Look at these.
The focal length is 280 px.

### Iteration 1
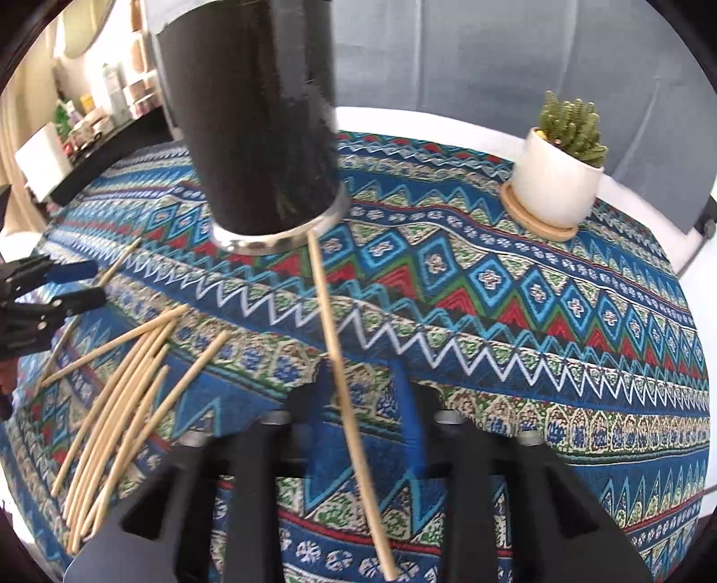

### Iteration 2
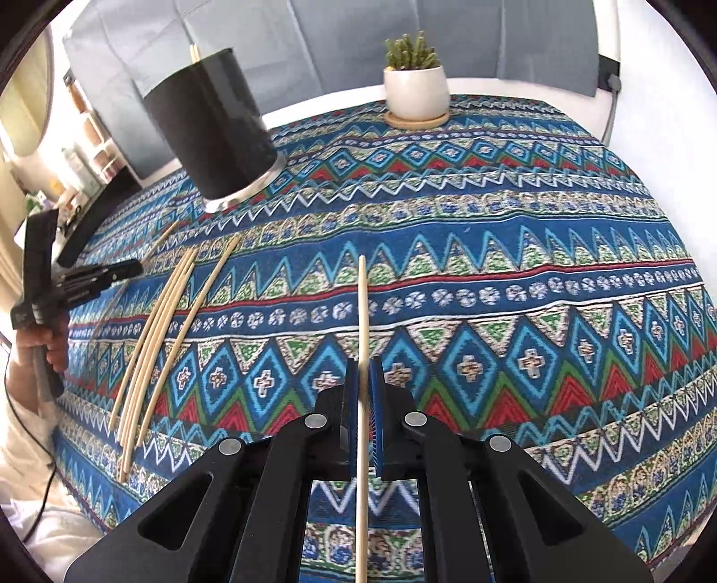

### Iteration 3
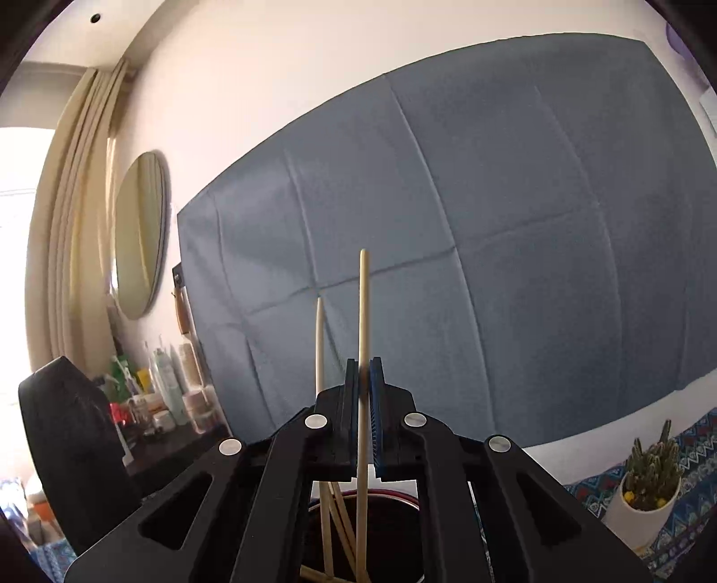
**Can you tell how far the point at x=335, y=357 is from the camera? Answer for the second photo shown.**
about 146 mm

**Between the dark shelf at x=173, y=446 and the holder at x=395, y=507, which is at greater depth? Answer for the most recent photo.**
the dark shelf

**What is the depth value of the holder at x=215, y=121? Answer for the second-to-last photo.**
about 196 mm

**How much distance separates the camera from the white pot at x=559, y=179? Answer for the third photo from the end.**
about 149 mm

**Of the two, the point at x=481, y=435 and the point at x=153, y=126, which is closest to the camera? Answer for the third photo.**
the point at x=481, y=435

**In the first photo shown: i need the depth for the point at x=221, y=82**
about 89 mm

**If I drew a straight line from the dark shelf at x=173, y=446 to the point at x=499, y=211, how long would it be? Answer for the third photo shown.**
about 776 mm

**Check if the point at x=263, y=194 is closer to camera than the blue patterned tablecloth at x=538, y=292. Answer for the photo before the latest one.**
no

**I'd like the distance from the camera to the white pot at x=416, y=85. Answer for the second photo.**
about 231 mm

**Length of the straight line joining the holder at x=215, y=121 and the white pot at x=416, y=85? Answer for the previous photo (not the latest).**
about 211 mm

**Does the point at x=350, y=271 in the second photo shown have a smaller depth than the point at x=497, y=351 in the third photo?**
yes

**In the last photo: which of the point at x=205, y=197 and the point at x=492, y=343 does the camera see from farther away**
the point at x=205, y=197

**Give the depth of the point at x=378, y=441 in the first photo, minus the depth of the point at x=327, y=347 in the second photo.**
-40 mm

